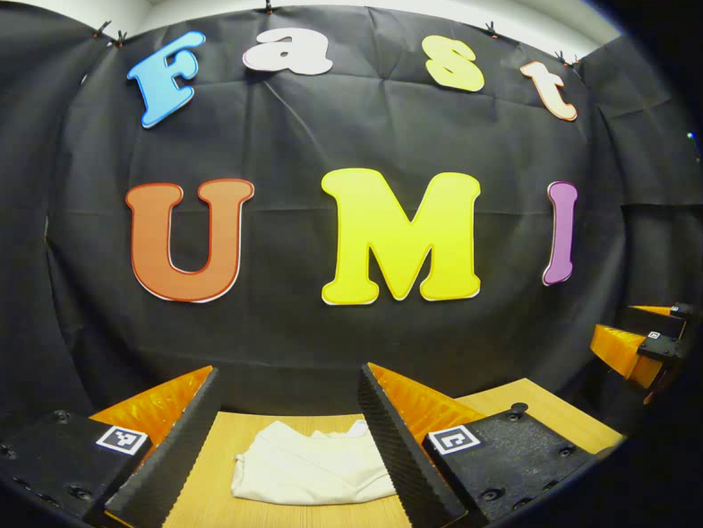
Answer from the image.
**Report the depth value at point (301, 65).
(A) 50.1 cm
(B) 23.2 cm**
(A) 50.1 cm

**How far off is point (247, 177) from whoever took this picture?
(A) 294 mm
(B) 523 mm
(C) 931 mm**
(B) 523 mm

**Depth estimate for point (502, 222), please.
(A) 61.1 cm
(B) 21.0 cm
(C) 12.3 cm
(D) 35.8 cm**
(A) 61.1 cm

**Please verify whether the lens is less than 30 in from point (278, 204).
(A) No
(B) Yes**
(B) Yes

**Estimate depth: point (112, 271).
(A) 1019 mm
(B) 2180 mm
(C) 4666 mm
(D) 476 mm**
(D) 476 mm

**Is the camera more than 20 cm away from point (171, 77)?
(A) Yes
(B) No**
(A) Yes

